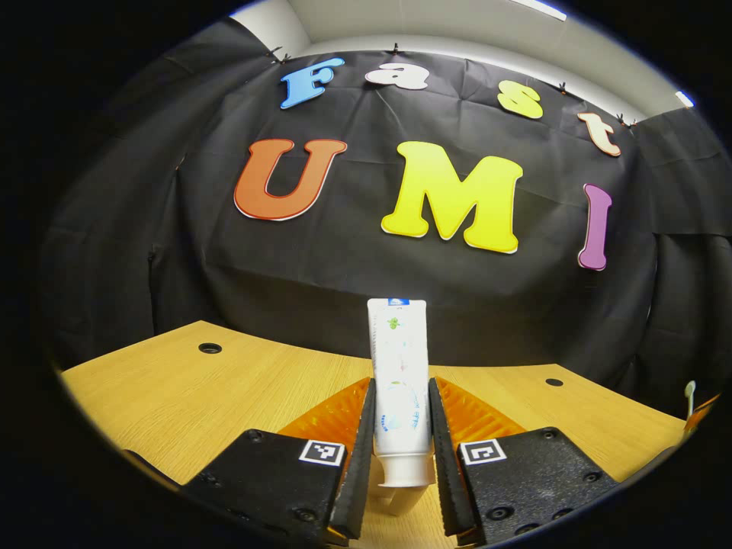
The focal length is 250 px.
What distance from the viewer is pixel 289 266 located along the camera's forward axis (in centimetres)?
52.9

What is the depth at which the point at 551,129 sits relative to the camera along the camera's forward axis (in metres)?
0.475

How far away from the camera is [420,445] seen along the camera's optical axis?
0.091 m

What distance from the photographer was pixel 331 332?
538mm

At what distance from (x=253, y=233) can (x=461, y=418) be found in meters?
0.574

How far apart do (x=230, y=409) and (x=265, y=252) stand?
386 millimetres

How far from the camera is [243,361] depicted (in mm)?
408

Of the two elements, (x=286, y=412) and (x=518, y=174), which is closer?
(x=286, y=412)

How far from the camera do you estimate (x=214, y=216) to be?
1.724 feet

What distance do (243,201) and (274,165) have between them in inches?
5.13

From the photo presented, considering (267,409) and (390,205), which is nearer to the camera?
(267,409)

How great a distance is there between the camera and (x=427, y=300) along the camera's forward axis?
0.519 m

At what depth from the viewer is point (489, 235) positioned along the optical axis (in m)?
0.506

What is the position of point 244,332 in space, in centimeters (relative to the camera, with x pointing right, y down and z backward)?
(-31.7, 16.1, -55.5)

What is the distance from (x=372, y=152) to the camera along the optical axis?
53.9 cm

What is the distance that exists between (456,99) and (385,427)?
0.852 meters

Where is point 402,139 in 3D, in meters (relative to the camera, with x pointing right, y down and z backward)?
(0.077, -0.393, -0.530)

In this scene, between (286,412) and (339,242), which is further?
(339,242)

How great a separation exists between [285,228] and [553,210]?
675 millimetres

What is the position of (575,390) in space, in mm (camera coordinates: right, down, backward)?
(484, 320, -354)

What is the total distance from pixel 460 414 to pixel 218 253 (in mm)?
616
